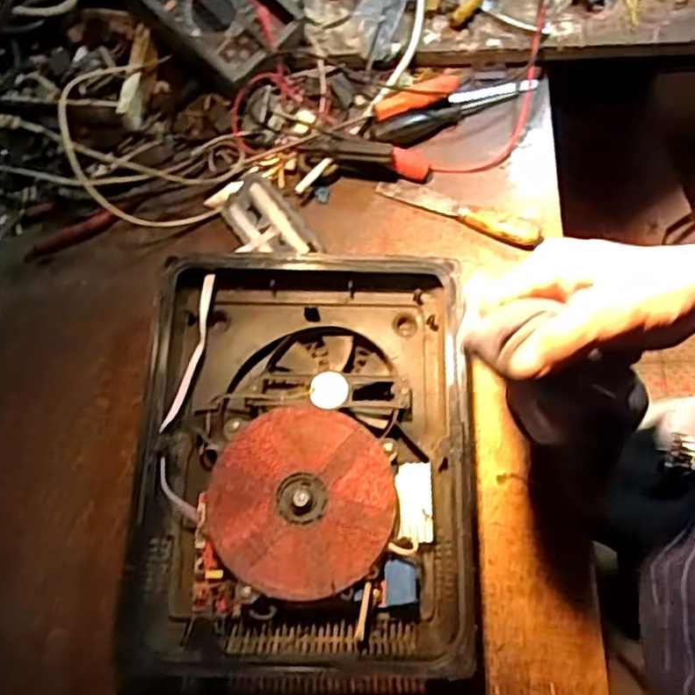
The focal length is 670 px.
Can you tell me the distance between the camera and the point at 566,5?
2.236ft

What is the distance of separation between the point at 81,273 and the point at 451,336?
1.153 feet

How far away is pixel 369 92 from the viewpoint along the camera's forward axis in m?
0.691

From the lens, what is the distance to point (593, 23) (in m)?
0.678

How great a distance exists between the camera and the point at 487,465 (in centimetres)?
57.8

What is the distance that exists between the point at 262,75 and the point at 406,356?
0.976 feet

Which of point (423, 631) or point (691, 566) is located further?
point (423, 631)

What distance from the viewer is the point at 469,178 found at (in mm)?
668

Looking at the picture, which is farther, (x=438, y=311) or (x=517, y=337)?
(x=438, y=311)

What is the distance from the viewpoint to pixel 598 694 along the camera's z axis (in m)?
0.520

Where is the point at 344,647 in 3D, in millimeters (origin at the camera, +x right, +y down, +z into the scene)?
(-2, 224, 499)

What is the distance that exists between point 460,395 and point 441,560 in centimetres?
13.3

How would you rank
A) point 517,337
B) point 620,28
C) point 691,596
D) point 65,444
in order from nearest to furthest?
point 517,337, point 691,596, point 65,444, point 620,28

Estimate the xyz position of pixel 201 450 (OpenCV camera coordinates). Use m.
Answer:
(-0.121, 0.086, 0.561)

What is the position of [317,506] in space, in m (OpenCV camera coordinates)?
(-0.023, 0.125, 0.526)

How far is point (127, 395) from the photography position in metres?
0.602

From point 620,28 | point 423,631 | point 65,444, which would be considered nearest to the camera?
point 423,631

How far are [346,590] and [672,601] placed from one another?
8.85 inches

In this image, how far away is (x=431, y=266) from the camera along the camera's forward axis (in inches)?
22.82

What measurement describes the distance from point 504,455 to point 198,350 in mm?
280

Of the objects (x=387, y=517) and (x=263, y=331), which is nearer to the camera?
(x=387, y=517)

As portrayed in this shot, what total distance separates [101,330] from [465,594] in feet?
1.291

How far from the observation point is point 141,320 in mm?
622
